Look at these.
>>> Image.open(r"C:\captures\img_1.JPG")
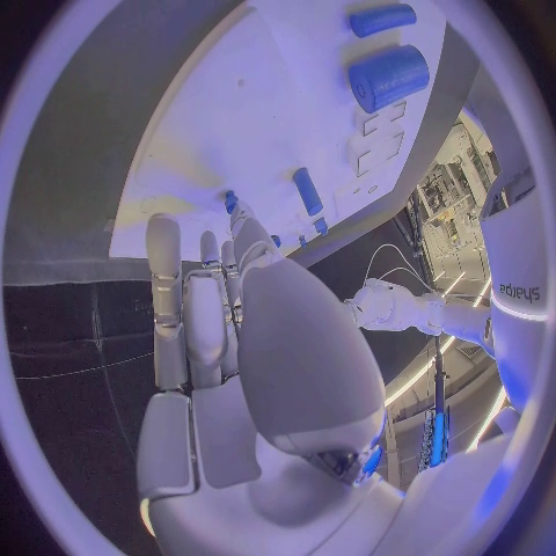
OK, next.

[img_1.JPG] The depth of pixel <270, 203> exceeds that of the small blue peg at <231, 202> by 63 millimetres.
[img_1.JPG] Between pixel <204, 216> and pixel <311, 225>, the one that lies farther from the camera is pixel <311, 225>.
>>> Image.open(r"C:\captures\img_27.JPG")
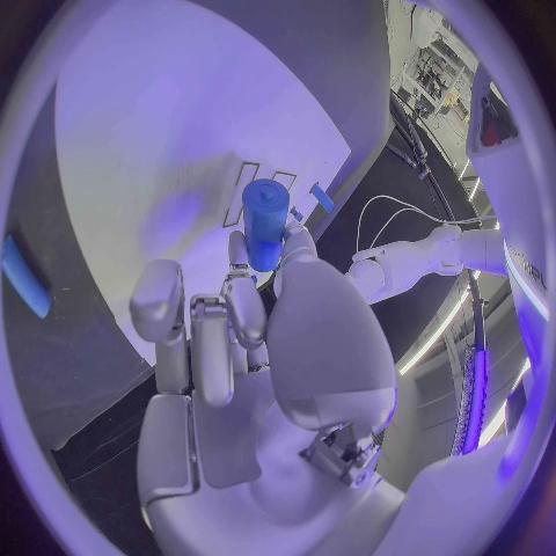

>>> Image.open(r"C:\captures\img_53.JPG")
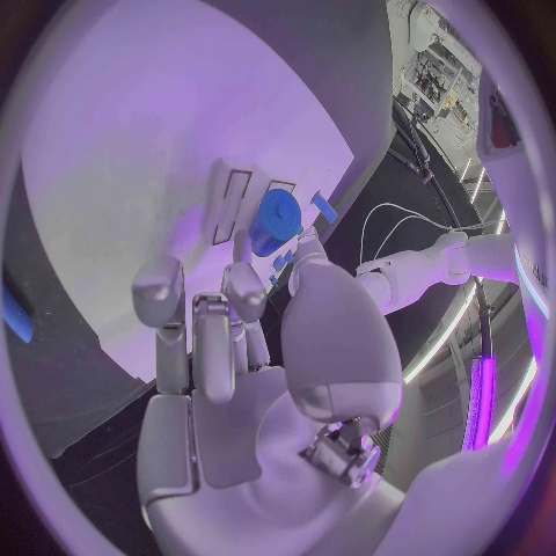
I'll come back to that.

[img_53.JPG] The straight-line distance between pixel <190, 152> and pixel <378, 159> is 622 millimetres.
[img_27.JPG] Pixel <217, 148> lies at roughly 90 millimetres from the camera.
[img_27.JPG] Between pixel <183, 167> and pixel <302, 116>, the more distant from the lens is pixel <302, 116>.
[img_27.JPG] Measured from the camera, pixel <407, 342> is 908 millimetres away.
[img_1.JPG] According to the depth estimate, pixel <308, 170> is 163 millimetres from the camera.
